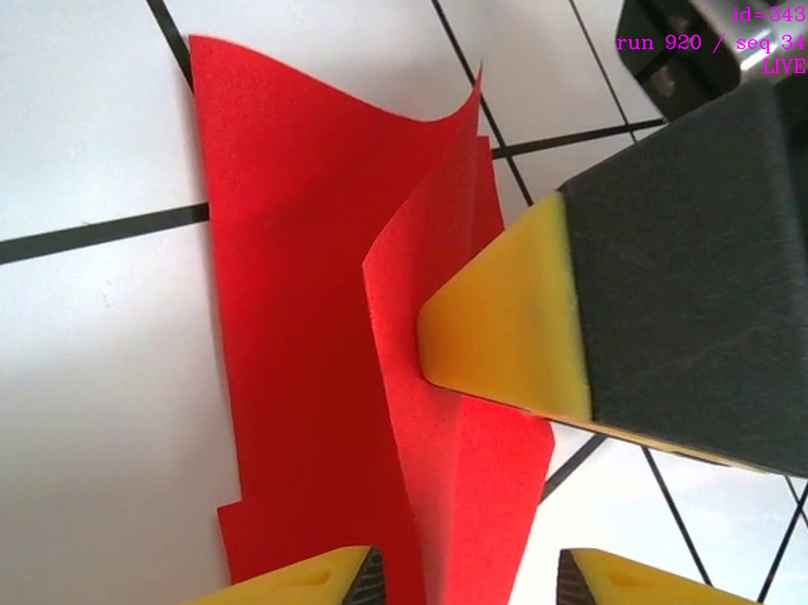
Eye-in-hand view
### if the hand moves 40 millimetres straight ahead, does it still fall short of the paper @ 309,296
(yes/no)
yes

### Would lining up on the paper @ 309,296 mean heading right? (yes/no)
no

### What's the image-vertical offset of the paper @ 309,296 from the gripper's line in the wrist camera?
25 millimetres up

